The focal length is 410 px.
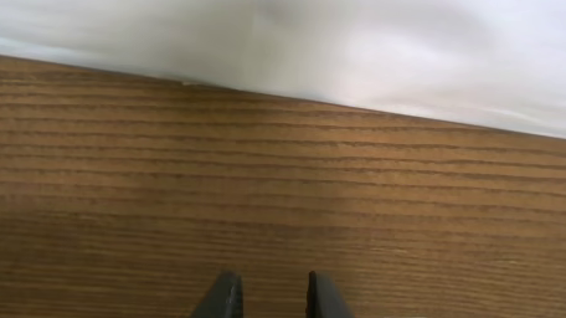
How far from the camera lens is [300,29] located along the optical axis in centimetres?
20.1

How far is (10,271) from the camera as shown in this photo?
0.594ft

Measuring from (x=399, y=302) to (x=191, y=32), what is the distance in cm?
17.3

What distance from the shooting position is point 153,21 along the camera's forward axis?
20.1cm

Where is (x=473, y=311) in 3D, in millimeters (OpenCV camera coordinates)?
(100, 80, 212)

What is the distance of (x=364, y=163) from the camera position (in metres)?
0.24

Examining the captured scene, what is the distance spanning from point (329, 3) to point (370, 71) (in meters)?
0.05

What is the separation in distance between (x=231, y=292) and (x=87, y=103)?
17.9 centimetres

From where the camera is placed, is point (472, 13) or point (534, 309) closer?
point (472, 13)

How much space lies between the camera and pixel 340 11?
0.626 feet

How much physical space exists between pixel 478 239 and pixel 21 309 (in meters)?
0.23

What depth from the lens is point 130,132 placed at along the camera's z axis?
8.71 inches

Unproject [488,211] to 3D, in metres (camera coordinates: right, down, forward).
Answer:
(0.120, 0.031, 0.239)

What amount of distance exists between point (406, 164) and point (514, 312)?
0.10m

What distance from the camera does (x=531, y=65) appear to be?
214 mm

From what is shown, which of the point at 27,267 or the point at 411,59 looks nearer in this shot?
the point at 27,267

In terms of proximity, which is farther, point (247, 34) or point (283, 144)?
point (283, 144)

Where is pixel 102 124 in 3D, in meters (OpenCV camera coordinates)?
(-0.099, -0.019, 0.220)

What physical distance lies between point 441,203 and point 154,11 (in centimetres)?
18.5

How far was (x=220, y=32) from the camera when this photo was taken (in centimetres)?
20.6

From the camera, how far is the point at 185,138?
225 mm
